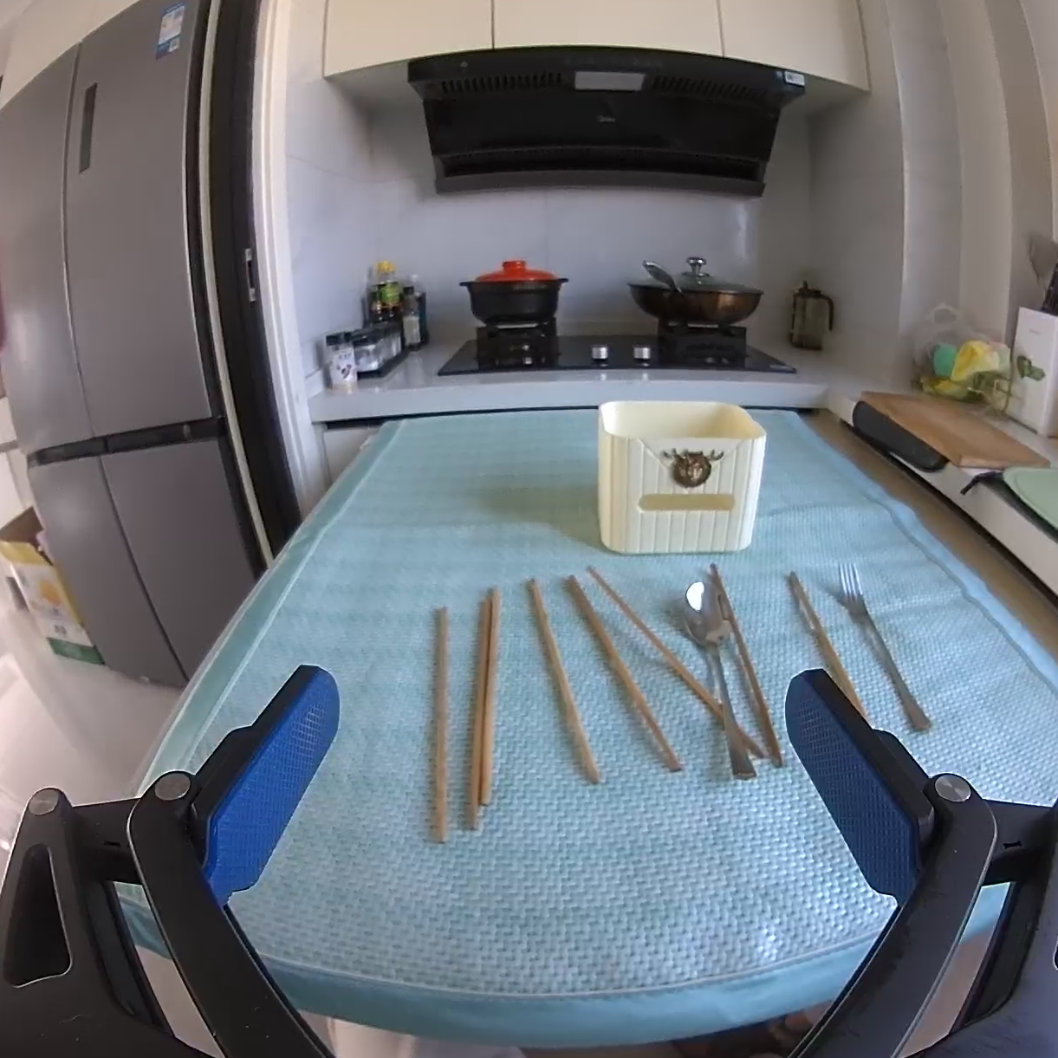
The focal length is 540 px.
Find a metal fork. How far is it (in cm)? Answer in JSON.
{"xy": [854, 601], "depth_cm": 44.7}
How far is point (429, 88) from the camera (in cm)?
88.0
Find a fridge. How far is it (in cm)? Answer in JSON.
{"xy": [161, 472], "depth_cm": 93.7}
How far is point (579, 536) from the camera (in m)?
0.574
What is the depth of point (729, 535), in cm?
52.3
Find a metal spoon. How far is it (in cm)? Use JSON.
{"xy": [704, 625], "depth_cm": 41.2}
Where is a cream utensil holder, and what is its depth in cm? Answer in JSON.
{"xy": [676, 468], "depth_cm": 48.8}
